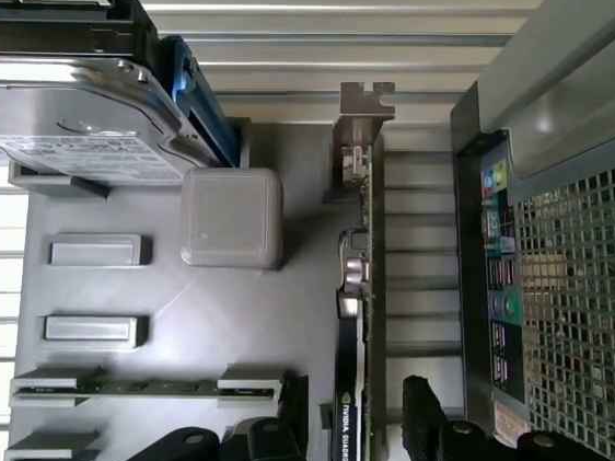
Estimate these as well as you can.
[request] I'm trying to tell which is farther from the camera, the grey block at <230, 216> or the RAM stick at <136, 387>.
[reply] the RAM stick
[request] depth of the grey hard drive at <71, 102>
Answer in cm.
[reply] 13.5 cm
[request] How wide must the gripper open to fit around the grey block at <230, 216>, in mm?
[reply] 29 mm
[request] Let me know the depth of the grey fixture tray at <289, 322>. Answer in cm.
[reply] 25.8 cm
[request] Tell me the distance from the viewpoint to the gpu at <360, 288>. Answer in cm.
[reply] 18.6 cm
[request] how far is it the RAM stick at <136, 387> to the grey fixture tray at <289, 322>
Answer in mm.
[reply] 93 mm
